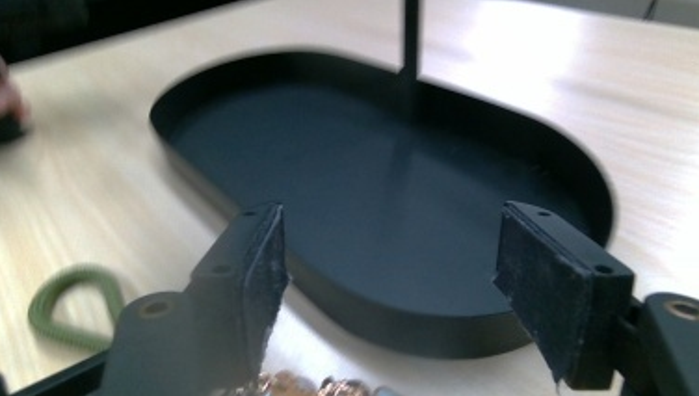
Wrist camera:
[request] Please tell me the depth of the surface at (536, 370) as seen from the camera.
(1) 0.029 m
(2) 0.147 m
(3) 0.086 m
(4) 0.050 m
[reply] 2
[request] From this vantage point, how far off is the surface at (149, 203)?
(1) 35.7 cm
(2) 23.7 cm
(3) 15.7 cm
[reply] 2
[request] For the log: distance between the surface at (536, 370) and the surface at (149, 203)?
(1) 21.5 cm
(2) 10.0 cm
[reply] 1
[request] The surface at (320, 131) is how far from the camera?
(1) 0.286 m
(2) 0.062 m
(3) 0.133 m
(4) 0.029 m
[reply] 1
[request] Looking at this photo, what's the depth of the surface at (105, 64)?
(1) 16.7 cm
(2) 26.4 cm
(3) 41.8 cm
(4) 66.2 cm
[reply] 3
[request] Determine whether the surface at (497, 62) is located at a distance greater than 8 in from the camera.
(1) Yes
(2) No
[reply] 1
